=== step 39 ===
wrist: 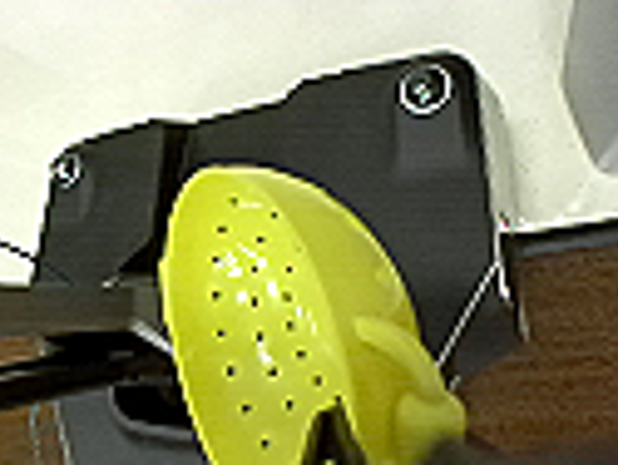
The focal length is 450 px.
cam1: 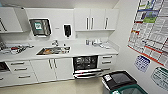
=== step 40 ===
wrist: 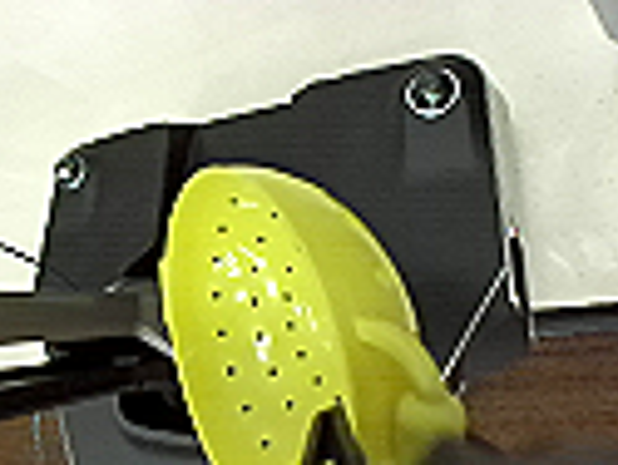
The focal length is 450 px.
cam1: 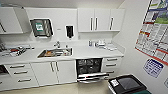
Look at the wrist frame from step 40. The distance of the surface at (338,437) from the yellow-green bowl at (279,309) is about 106 millimetres.
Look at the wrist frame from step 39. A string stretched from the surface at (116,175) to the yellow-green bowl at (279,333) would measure 535 millimetres.
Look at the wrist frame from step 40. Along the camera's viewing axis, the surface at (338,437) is 112 millimetres out.
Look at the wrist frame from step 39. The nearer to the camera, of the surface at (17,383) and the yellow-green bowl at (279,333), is the yellow-green bowl at (279,333).
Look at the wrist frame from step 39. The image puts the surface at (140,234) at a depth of 601 millimetres.
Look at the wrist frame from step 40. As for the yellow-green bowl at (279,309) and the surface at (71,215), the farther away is the surface at (71,215).
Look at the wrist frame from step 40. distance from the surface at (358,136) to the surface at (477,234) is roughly 172 millimetres
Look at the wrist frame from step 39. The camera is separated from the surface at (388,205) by 463 millimetres.
